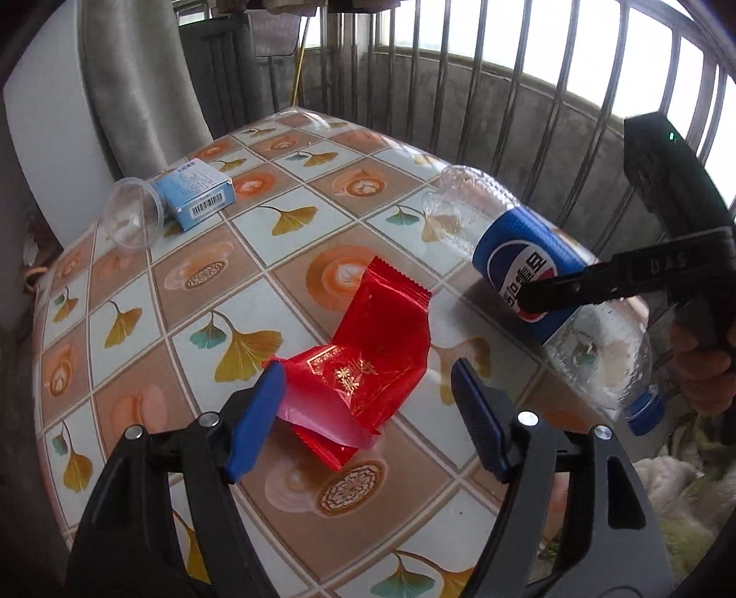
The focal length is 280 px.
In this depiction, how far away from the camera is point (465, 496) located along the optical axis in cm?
11.3

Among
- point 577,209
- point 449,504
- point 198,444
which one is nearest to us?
point 198,444

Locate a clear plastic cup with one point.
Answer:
(131, 221)

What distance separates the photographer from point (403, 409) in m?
0.147

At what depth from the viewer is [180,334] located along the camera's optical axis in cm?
17.5

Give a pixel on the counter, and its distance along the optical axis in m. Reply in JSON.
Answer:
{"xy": [294, 257], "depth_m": 0.223}

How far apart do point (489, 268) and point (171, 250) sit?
288 millimetres

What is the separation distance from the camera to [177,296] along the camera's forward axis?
7.80 inches

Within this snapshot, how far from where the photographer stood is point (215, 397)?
0.148 m

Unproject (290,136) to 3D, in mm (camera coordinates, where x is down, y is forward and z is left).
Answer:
(-259, 406, 132)

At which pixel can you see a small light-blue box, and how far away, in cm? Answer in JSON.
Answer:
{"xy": [196, 193], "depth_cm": 24.2}

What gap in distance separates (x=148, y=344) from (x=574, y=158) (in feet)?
3.633

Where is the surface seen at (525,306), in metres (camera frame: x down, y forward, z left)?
(0.008, 0.151, -0.092)

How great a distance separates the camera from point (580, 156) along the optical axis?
2.142 feet

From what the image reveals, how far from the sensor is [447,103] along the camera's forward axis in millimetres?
890

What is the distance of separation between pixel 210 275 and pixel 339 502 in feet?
0.642

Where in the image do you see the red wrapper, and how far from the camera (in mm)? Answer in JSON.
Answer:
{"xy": [368, 354], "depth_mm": 155}

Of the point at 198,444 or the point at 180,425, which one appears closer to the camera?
the point at 198,444

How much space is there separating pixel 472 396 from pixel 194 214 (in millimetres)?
293

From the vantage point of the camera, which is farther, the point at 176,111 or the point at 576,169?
the point at 576,169

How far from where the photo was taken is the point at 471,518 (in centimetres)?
10.4
